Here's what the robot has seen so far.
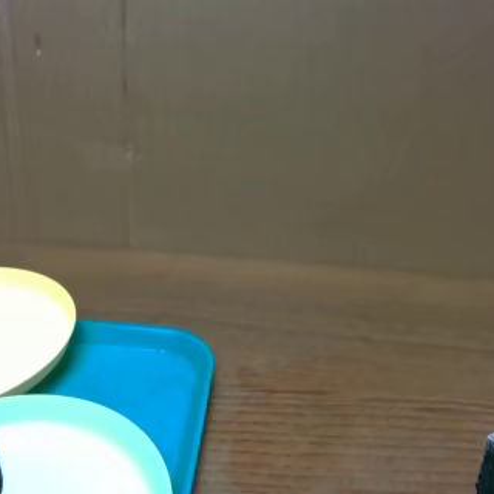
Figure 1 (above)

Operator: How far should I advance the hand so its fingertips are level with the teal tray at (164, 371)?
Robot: 0.269 metres
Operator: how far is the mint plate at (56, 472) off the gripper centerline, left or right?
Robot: 0.112 metres to the left
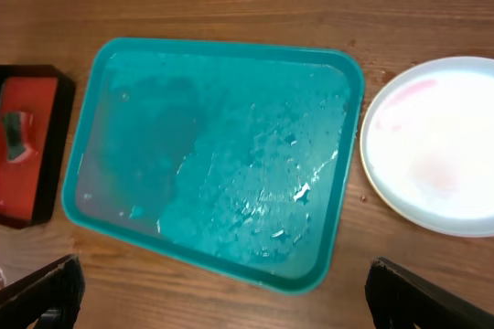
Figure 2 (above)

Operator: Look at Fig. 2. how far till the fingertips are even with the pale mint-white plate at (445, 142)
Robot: 0.236 metres
